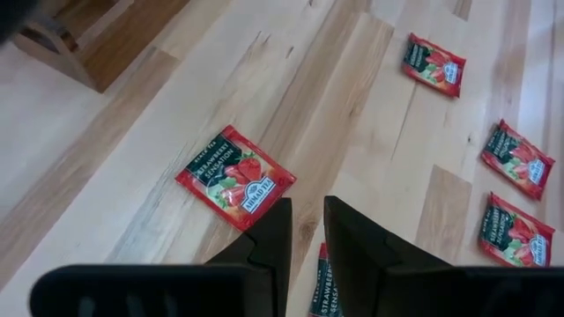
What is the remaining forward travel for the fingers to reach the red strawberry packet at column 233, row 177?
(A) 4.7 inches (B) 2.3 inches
A
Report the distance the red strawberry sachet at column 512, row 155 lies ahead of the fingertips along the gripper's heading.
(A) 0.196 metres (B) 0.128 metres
A
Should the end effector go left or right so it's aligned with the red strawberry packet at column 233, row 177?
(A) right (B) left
B
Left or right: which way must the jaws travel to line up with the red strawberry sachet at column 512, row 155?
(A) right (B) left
A
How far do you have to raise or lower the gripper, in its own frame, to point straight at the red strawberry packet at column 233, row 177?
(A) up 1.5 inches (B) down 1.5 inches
B
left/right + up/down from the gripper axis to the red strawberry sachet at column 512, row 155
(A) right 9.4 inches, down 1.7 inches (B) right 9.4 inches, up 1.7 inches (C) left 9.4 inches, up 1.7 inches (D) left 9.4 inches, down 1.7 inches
A
